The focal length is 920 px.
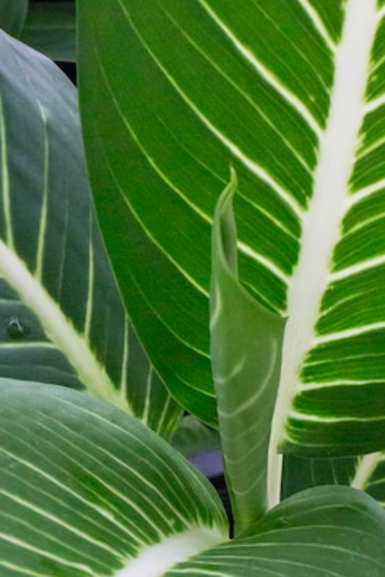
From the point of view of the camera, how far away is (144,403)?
61 centimetres

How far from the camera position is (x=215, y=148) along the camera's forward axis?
418 millimetres

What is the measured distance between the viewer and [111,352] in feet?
1.99

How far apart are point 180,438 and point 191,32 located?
50 centimetres

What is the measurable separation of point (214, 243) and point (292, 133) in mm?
141

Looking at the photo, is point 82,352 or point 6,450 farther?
point 82,352

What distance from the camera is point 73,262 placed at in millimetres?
591

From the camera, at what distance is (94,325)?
1.97 ft

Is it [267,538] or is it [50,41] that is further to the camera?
[50,41]

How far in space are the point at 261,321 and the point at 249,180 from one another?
0.39ft

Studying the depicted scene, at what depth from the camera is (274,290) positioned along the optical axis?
449 millimetres

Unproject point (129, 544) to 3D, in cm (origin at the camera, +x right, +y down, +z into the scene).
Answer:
(-3, 10, 37)

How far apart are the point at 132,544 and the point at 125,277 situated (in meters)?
0.15

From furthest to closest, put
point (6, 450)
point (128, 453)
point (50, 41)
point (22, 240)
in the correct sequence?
point (50, 41), point (22, 240), point (128, 453), point (6, 450)

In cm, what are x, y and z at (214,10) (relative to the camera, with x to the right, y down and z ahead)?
(1, -12, 39)

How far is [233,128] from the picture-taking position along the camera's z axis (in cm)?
41

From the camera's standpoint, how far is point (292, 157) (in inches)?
16.3

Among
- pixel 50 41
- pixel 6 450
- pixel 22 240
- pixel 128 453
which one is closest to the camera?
pixel 6 450

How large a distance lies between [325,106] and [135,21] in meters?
0.09

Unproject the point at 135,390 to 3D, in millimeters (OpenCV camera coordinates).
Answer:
(-38, 68, 612)

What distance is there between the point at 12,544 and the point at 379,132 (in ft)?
0.74

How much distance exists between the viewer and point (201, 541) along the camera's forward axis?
433 mm

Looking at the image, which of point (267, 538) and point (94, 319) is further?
point (94, 319)
